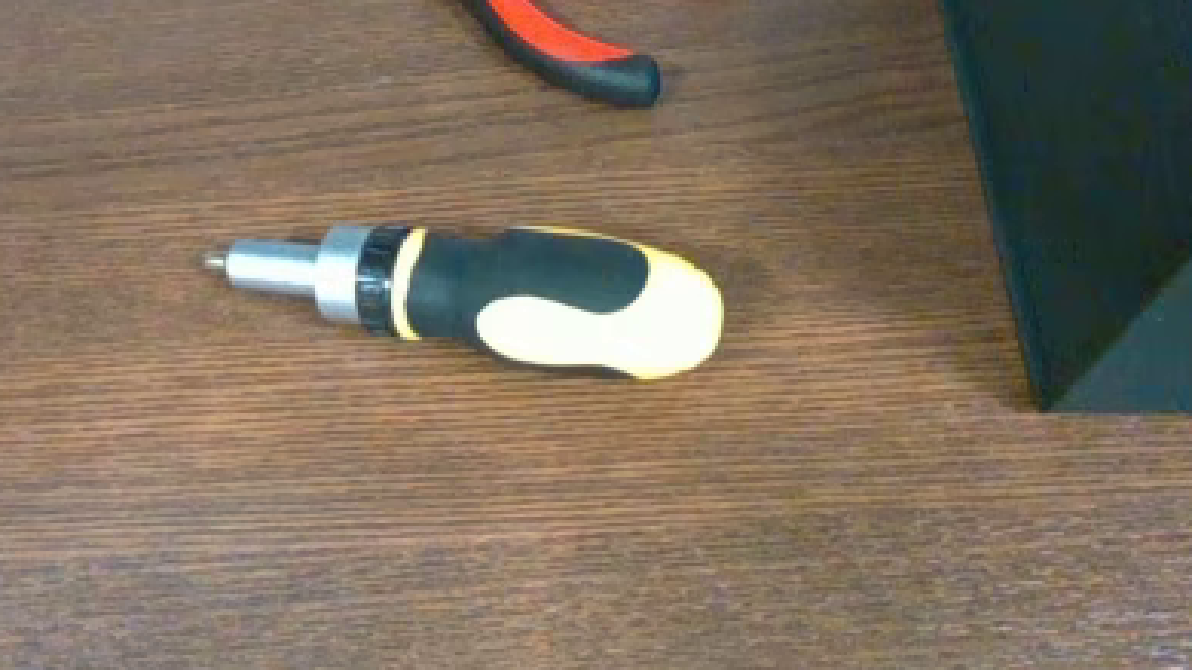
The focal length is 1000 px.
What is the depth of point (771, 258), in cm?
23.4
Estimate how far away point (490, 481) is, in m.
0.21
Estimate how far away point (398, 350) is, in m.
0.23
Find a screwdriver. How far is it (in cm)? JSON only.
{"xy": [554, 295], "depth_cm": 19.8}
